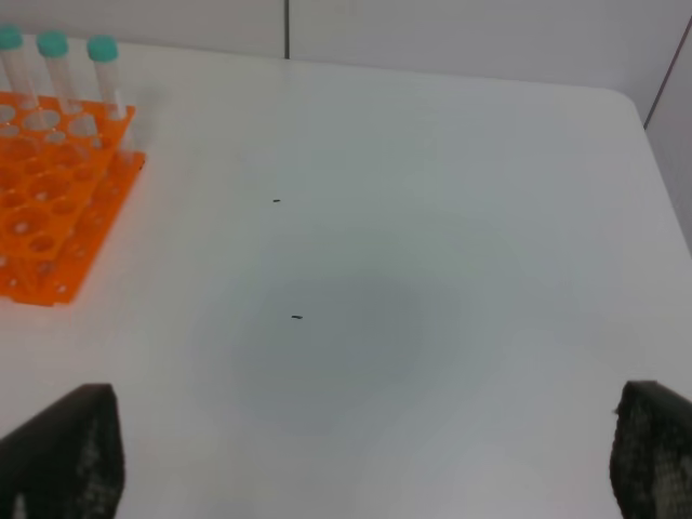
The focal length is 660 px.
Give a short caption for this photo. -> Orange tube rack on a white table
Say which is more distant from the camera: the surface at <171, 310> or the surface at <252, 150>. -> The surface at <252, 150>.
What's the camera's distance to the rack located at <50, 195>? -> 494 mm.
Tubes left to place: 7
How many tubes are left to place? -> 7 tubes
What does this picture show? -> A mostly bare white tabletop has an orange rack holding clear tubes with teal caps at its left edge, with dark gripper fingers in the lower corners.
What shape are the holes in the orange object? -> Round
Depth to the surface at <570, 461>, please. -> 417 mm.
